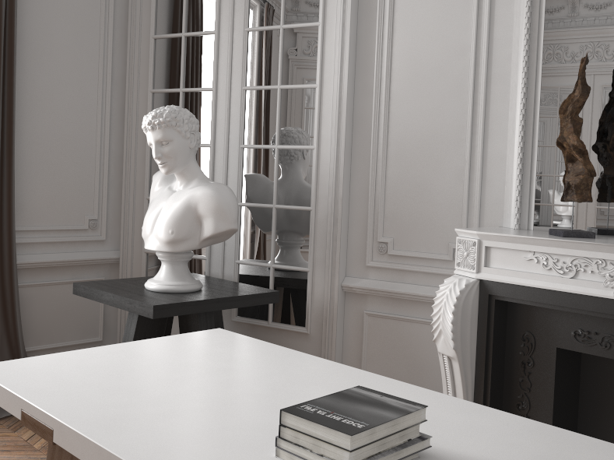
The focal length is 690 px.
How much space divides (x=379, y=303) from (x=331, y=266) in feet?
1.04

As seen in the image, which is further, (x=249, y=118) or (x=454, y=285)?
(x=249, y=118)

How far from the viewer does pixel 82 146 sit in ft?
14.0

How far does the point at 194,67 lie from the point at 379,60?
46.7 inches

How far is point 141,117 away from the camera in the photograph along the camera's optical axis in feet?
14.1

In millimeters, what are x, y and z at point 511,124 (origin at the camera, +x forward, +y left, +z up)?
(3219, -967, 497)

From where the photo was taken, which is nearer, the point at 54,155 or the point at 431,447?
the point at 431,447

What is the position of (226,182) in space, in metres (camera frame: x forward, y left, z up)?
(4.01, 0.47, 0.28)

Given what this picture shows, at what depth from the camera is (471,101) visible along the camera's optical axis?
333 centimetres

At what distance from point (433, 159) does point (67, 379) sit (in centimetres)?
214

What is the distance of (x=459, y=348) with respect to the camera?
9.47 feet

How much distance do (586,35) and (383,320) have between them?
169 centimetres

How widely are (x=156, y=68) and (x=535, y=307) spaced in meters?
2.68

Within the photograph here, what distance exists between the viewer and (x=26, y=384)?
1858 millimetres

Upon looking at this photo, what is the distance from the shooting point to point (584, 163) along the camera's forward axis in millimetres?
2761

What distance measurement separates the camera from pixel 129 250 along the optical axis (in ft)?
14.4

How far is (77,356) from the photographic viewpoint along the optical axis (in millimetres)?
2163

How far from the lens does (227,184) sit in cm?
401

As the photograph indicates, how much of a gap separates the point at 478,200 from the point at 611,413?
3.62 feet

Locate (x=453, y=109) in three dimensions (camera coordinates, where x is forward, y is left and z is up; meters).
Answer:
(3.39, -0.73, 0.60)

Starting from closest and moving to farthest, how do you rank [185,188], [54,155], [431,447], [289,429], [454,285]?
[289,429], [431,447], [454,285], [185,188], [54,155]

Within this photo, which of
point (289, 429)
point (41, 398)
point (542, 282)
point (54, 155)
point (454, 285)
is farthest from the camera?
point (54, 155)

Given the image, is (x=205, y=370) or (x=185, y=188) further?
(x=185, y=188)
